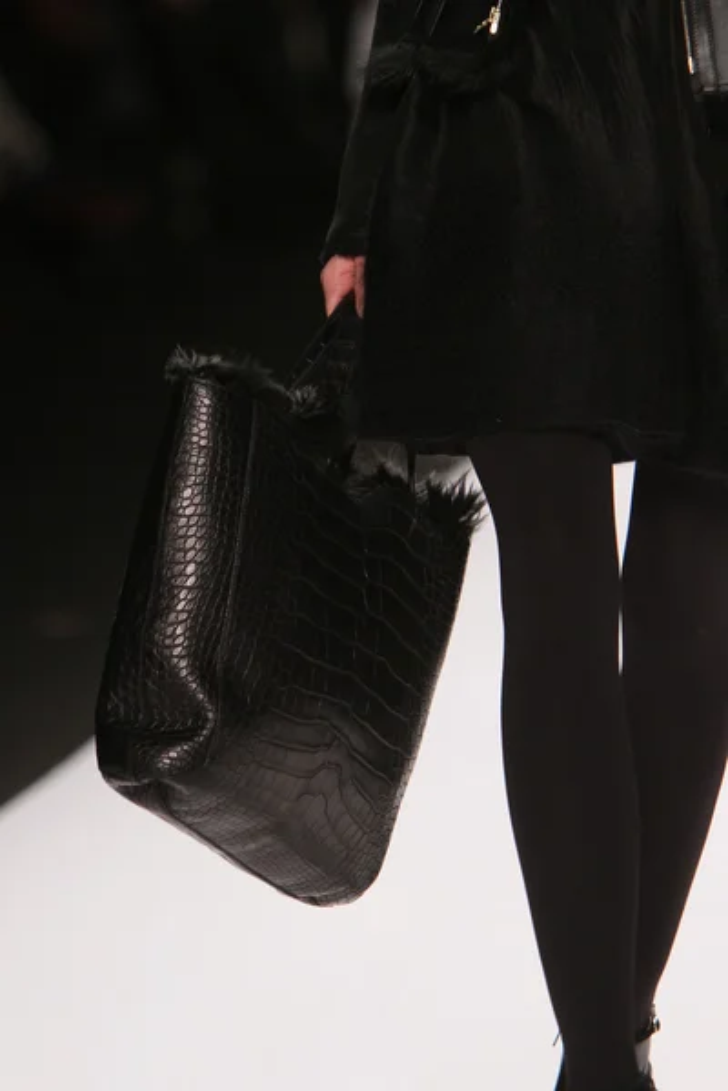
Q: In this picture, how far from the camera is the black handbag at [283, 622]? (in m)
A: 2.1 meters
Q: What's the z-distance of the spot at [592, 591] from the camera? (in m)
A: 2.0 meters
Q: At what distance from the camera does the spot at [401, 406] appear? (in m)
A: 2.0 meters
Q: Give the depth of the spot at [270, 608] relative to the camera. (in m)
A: 2.1 meters
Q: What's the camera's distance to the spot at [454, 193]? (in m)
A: 2.0 meters
